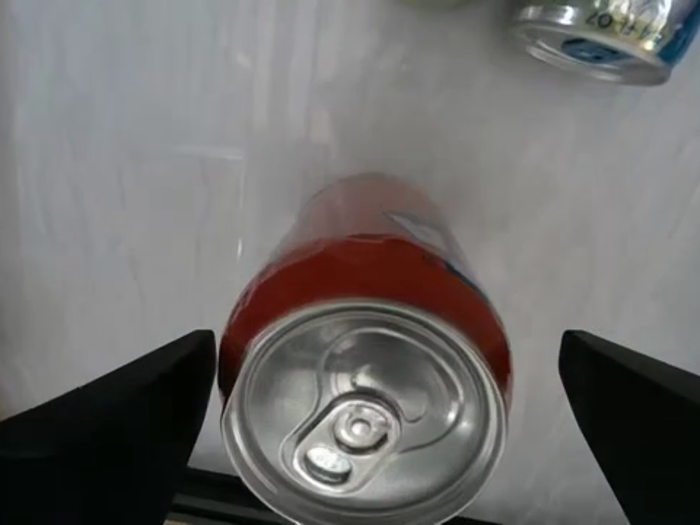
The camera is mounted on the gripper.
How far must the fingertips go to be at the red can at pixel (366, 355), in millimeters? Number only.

19

